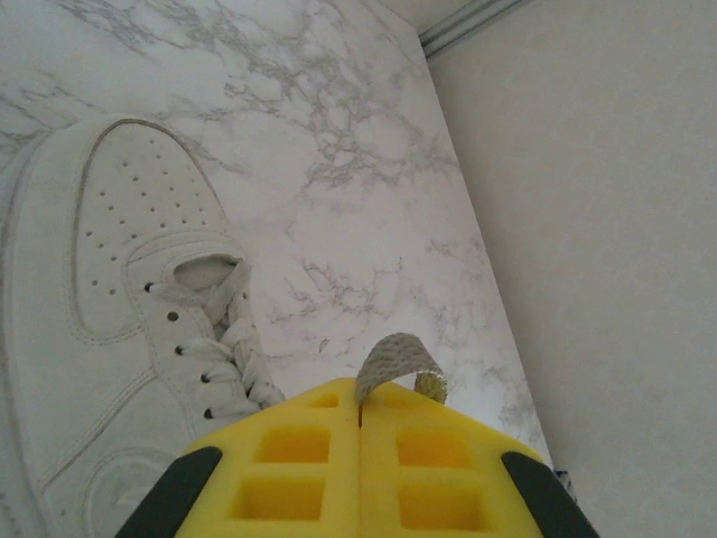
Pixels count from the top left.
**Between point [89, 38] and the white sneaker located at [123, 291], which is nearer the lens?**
The white sneaker located at [123, 291]

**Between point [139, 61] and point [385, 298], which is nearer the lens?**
Point [139, 61]

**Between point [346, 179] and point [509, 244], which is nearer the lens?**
Point [346, 179]

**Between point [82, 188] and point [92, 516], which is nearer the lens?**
Point [92, 516]

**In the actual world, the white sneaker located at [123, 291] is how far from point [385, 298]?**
27.1 centimetres

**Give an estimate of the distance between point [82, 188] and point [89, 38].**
12.3 centimetres

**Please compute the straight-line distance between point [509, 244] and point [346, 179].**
38.9 centimetres

